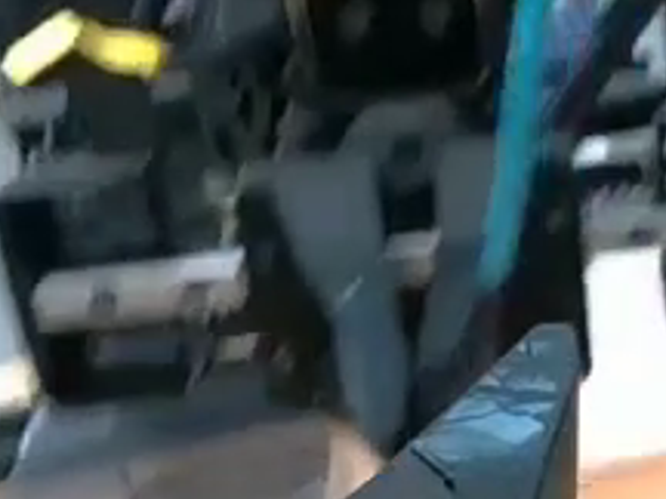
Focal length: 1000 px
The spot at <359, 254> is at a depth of 8.7 in.
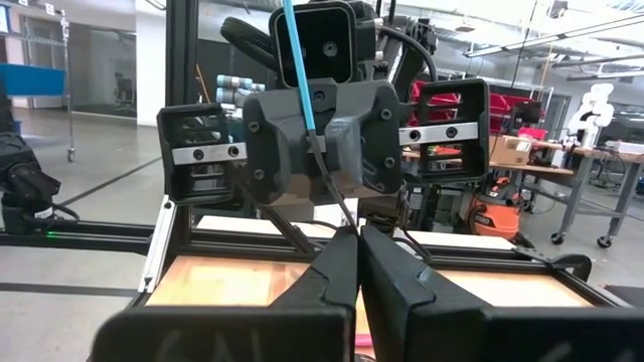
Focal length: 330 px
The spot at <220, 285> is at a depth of 18.9 in.
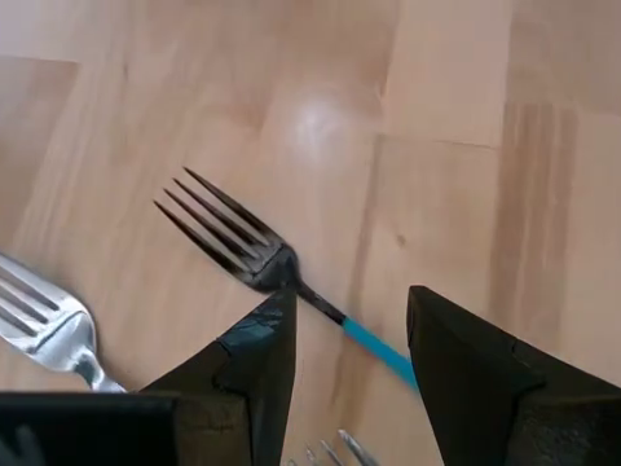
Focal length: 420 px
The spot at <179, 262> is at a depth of 6.5 in.
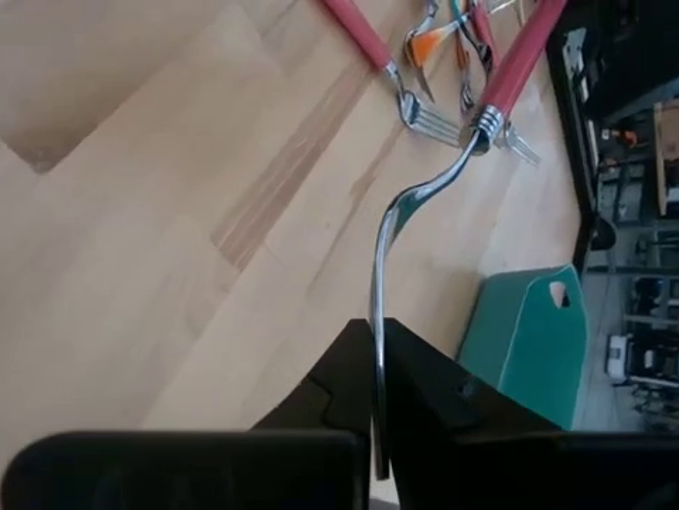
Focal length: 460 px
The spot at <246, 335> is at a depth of 8.9 in.
